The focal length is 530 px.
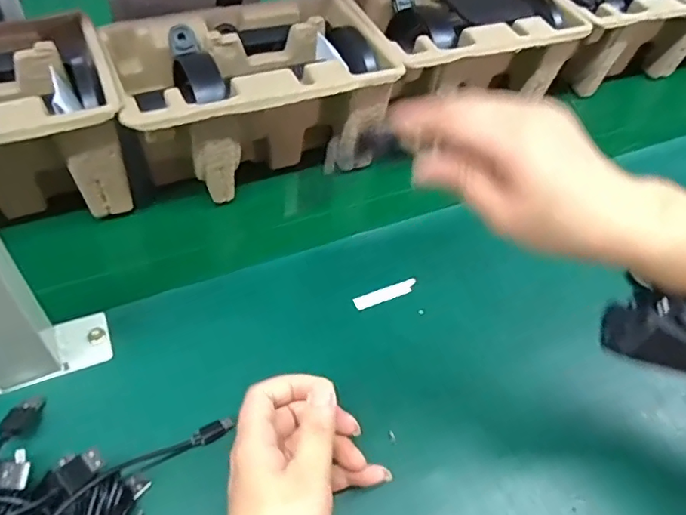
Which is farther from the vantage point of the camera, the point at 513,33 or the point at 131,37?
the point at 513,33

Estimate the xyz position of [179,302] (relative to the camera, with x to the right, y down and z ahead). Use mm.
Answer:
(-133, 36, 432)

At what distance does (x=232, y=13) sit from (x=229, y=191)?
164mm

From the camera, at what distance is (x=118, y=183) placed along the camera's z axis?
422 mm

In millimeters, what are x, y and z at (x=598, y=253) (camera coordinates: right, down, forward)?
(126, -2, 263)

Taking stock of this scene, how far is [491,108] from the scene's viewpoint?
283 millimetres

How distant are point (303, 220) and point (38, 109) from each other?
24.6 cm

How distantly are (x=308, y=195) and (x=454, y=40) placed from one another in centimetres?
20.3

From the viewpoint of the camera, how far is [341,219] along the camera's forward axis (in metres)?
0.535

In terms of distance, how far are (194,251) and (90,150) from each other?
0.455ft

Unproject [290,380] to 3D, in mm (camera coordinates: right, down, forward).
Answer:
(-32, 75, 324)

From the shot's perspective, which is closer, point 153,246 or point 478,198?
point 478,198

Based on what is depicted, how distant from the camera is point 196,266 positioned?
1.625 ft

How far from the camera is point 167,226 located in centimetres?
47.9

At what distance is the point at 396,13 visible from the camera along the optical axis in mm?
540

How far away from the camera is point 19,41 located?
16.56 inches

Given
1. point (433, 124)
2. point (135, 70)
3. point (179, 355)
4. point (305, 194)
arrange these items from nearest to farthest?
point (433, 124) → point (179, 355) → point (135, 70) → point (305, 194)

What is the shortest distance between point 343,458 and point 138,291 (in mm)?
256

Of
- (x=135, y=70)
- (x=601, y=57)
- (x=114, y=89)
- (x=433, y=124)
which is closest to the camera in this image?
(x=433, y=124)

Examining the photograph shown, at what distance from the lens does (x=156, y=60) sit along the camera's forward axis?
0.463 meters

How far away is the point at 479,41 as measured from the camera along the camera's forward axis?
486mm

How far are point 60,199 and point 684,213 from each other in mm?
449

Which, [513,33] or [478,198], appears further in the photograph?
[513,33]
